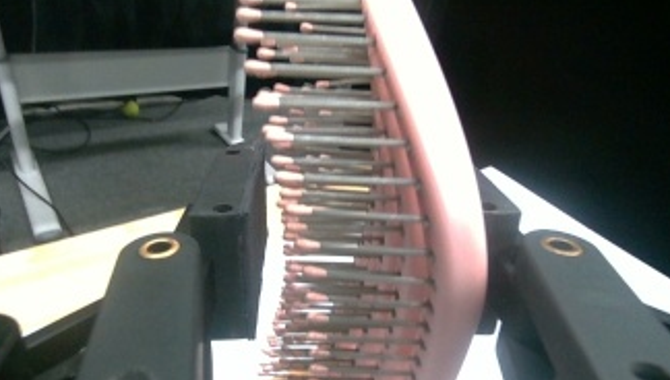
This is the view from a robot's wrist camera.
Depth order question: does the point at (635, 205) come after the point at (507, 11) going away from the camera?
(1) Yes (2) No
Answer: (2) No
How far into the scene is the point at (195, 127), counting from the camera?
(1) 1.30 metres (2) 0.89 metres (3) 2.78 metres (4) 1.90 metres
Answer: (4) 1.90 metres
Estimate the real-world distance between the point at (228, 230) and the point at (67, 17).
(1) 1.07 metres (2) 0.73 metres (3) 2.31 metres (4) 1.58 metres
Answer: (4) 1.58 metres
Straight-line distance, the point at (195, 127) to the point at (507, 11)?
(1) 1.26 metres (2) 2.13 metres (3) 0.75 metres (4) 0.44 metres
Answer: (1) 1.26 metres
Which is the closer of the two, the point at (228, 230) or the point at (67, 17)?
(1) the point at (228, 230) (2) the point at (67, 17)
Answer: (1) the point at (228, 230)
